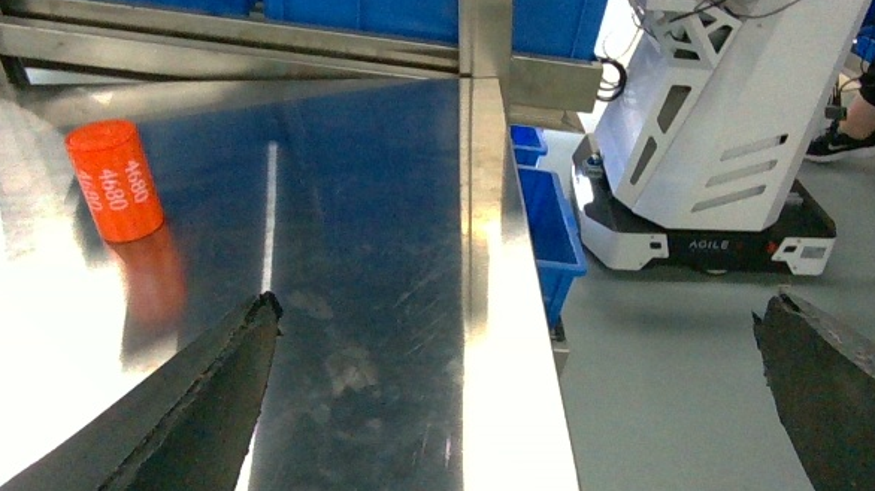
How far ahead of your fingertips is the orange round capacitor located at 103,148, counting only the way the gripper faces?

approx. 289 millimeters

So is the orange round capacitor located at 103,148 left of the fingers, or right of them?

left

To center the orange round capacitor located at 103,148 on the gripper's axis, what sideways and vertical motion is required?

left 262 millimeters, down 122 millimeters

